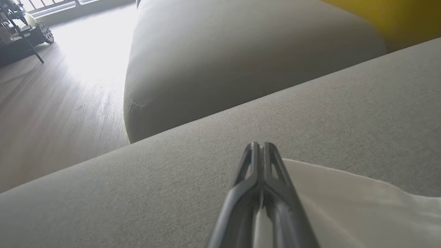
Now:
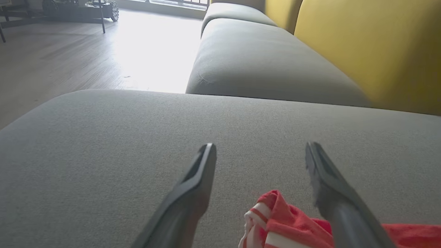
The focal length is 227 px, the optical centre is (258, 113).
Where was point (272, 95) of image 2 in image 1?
[242, 85]
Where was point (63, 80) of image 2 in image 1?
[10, 145]
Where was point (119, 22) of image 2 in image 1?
[57, 42]
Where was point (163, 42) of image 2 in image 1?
[109, 45]
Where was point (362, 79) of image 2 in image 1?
[358, 4]
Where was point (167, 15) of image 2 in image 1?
[105, 10]
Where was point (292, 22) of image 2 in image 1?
out of view
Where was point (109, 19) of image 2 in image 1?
[44, 43]
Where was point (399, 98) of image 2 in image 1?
[421, 13]
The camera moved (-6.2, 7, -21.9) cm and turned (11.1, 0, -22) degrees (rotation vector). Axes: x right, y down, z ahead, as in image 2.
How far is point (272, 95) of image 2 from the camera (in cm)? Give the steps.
Same point in image 1: (242, 85)
Lens distortion: small
Corrected for the turn = (242, 85) rotated by (-11.1, 0, 22) degrees = (245, 124)
Disparity in y = 124 - 95 = 29 px
Pixels from centre = 124 - 113 = 11 px
Depth = (focal length * move down - pixels from centre * move ahead) / disparity = (227 * 7 - 11 * (-21.9)) / 29 = (1589 - (-240.9)) / 29 = 1829.9 / 29 = 63.1 cm
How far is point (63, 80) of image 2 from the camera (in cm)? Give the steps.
Same point in image 1: (10, 145)
Lens distortion: too large to triangulate
Depth by eye ~ 112.8 cm
